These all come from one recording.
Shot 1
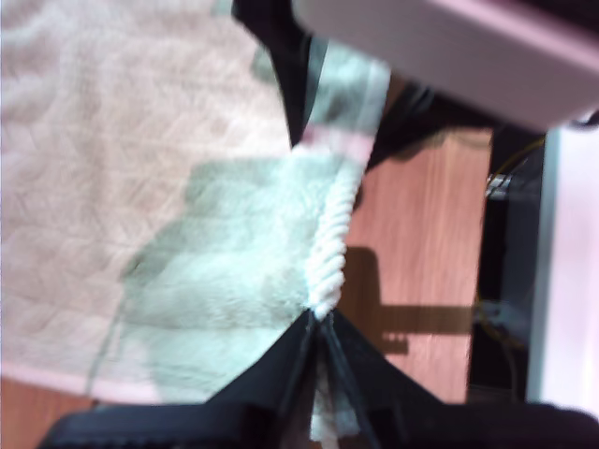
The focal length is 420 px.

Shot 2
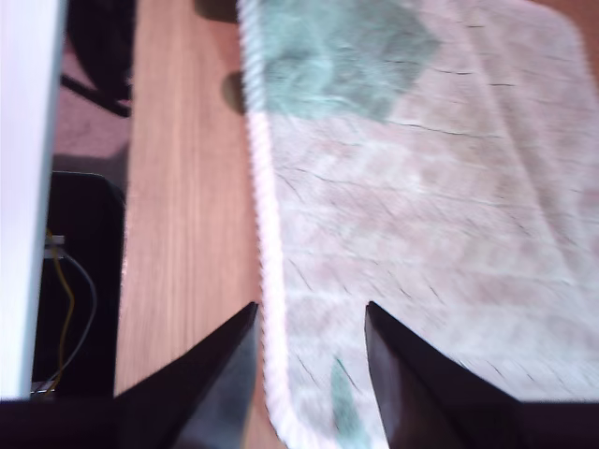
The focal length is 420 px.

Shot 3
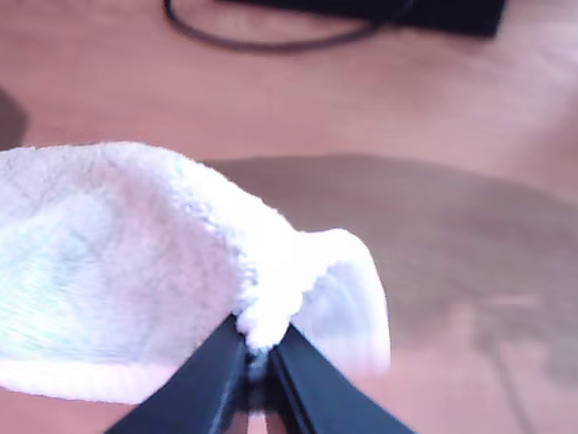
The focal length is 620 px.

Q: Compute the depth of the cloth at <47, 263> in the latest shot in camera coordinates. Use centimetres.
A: It's about 17.3 cm away.
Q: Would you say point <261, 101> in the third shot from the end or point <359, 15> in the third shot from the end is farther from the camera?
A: That would be point <261, 101> in the third shot from the end.
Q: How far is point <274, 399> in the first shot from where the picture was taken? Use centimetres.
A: Somewhere near 8.0 cm.
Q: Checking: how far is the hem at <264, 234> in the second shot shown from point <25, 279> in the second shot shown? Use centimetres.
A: Somewhere around 9.7 cm.
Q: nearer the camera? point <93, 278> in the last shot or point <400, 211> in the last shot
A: point <93, 278> in the last shot
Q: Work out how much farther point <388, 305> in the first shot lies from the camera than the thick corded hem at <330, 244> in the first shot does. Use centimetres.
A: Point <388, 305> in the first shot sits 8.6 cm further back.
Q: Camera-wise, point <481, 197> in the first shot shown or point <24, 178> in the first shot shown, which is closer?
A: That would be point <481, 197> in the first shot shown.
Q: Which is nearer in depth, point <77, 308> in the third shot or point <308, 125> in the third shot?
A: Point <77, 308> in the third shot is nearer.
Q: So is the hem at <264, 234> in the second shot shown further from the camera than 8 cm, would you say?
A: Yes
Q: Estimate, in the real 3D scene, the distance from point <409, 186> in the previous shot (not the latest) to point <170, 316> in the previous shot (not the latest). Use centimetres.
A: approx 14.3 cm
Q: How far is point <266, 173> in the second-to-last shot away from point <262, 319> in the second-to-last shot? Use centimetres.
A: It comes to 7.1 cm.
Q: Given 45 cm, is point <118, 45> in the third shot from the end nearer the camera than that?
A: Yes
